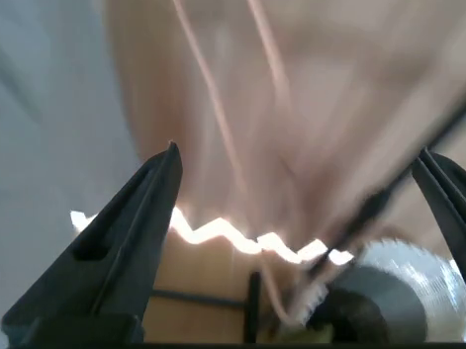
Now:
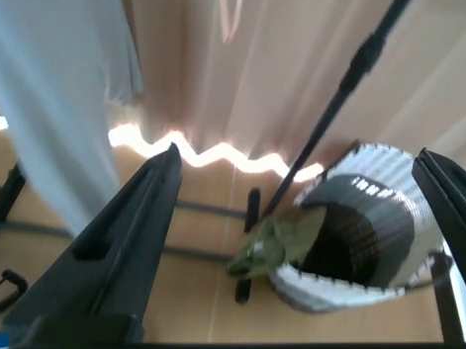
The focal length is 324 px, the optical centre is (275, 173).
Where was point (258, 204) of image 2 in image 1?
[260, 288]
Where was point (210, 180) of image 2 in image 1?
[207, 261]
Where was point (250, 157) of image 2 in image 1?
[248, 236]
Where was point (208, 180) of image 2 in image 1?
[205, 260]
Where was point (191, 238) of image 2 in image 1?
[187, 330]
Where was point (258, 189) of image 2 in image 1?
[259, 272]
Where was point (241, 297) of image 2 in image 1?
out of view
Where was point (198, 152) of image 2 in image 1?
[194, 228]
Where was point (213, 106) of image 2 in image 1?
[211, 188]
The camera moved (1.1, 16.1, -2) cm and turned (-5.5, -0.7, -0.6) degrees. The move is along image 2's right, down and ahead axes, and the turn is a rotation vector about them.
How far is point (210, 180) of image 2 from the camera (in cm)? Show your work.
Same point in image 1: (207, 261)
Lens distortion: small
Corrected for the turn = (207, 261) rotated by (5.5, 0.7, 0.6) degrees = (212, 228)
Shift in y = 228 - 180 = 48 px
Pixels from centre = 228 - 173 = 55 px
Depth = (focal length * move down - pixels from centre * move ahead) / shift = (324 * 16.1 - 55 * (-2)) / 48 = (5216.4 - (-110)) / 48 = 5326.4 / 48 = 111.0 cm
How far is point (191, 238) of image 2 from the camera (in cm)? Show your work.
Same point in image 1: (187, 330)
Lens distortion: small
Corrected for the turn = (187, 330) rotated by (5.5, 0.7, 0.6) degrees = (193, 292)
Shift in y = 292 - 238 = 54 px
Pixels from centre = 292 - 173 = 119 px
Depth = (focal length * move down - pixels from centre * move ahead) / shift = (324 * 16.1 - 119 * (-2)) / 54 = (5216.4 - (-238)) / 54 = 5454.4 / 54 = 101.0 cm
